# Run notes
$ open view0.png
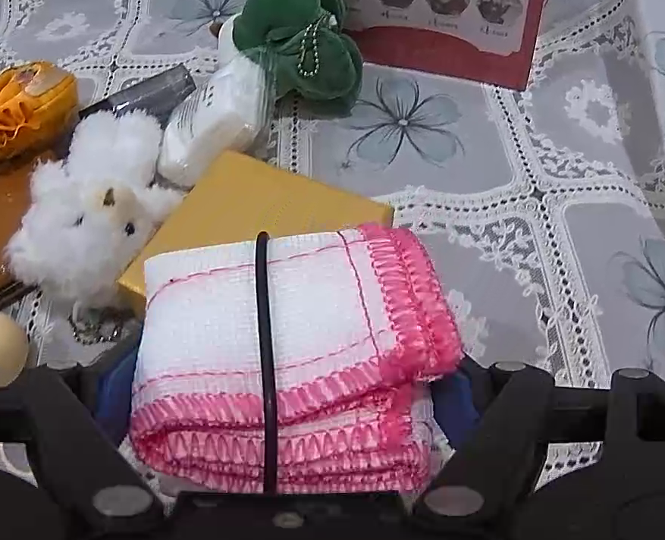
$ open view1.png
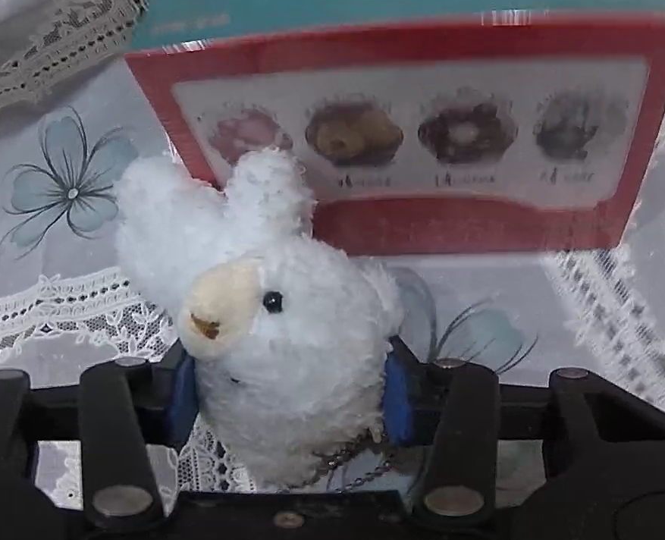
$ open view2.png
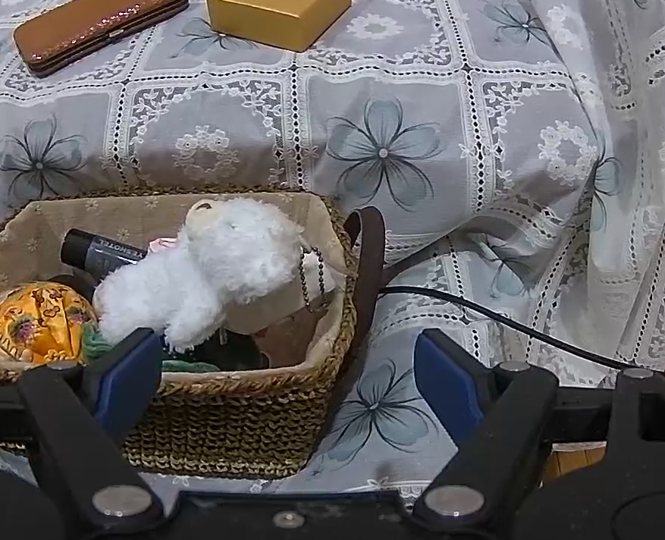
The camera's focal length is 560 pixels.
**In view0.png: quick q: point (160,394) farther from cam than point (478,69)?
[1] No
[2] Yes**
1

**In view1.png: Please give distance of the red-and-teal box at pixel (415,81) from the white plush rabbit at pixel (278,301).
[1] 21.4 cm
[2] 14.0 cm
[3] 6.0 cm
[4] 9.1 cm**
3

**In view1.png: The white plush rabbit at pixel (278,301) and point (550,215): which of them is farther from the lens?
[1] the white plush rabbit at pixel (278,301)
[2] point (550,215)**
2

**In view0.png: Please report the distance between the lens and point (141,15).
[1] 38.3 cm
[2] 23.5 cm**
1

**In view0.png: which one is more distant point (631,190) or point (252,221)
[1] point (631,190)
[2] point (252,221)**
1

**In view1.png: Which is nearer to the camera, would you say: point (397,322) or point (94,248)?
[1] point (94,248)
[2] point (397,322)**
2

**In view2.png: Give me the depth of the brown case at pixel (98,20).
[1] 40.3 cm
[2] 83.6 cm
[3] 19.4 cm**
1

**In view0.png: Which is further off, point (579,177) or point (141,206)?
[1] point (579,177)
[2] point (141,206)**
1

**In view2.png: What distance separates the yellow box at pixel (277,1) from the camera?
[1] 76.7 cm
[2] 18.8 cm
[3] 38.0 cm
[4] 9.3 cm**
3

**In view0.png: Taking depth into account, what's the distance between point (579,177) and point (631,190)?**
3.1 cm

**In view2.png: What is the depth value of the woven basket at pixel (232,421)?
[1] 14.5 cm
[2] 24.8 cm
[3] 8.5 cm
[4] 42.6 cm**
2

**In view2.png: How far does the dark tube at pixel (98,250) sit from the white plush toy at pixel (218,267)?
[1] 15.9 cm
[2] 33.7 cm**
1

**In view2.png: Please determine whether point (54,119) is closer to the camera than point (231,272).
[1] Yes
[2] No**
2

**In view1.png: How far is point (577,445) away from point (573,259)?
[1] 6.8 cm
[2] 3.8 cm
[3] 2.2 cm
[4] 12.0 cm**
4

